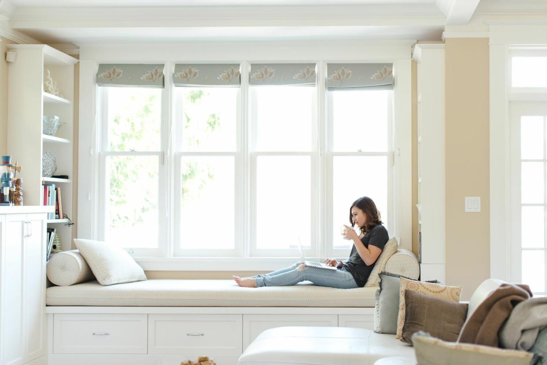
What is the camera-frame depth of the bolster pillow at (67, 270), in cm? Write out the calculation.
Opposite edges: (46, 275), (93, 275)
True size parallel to the image plane ≈ 33.6 cm
Apparent size = 93 - 46 = 47 px
Focal length ≈ 540 px
Depth = focal length * true size / apparent size = 540 * 33.6 / 47 = 386.0 cm
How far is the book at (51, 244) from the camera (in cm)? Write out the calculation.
Opposite edges: (48, 228), (48, 260)
True size parallel to the image plane ≈ 25.2 cm
Apparent size = 260 - 228 = 32 px
Depth = focal length * true size / apparent size = 540 * 25.2 / 32 = 425.2 cm
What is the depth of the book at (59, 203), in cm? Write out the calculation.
Opposite edges: (57, 187), (59, 218)
True size parallel to the image plane ≈ 25.3 cm
Apparent size = sqrt((59 - 57)^2 + (218 - 187)^2) = 31 px
Depth = focal length * true size / apparent size = 540 * 25.3 / 31 = 440.7 cm
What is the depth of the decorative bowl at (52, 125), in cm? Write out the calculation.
Opposite edges: (51, 115), (51, 136)
True size parallel to the image plane ≈ 15.7 cm
Apparent size = 136 - 115 = 21 px
Depth = focal length * true size / apparent size = 540 * 15.7 / 21 = 403.7 cm
